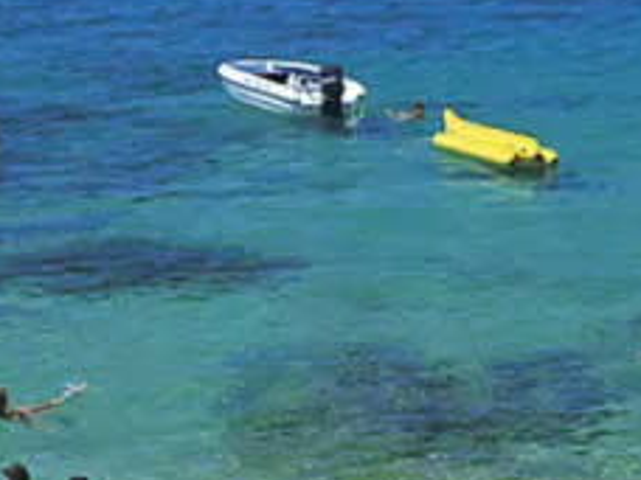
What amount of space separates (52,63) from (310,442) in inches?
1519

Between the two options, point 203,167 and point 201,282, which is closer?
point 201,282

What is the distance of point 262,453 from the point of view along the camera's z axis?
21382 millimetres

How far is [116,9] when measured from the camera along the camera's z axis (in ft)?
246

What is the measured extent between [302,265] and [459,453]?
1063 centimetres

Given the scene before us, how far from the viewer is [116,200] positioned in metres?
37.1

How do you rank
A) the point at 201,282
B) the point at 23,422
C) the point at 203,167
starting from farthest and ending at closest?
1. the point at 203,167
2. the point at 201,282
3. the point at 23,422

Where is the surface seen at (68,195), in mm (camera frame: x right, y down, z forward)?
(-5317, -950, 37607)

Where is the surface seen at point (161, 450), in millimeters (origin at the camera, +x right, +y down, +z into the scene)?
(-1947, 2581, 21765)

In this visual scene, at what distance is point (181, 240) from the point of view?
3360 centimetres

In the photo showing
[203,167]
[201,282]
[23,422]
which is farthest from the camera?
[203,167]

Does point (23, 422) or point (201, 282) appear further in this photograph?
point (201, 282)

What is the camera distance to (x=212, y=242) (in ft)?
110

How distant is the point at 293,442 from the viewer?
21663mm

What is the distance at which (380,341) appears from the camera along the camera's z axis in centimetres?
2642

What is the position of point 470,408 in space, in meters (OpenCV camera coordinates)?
(1.94, 2.18, 23.07)

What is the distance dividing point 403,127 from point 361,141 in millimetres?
2284

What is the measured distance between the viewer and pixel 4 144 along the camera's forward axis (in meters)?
43.6

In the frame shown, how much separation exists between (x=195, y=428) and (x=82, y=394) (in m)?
2.17

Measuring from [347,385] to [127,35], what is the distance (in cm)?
4400

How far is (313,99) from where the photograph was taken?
45845 millimetres

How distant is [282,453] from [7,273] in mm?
10770
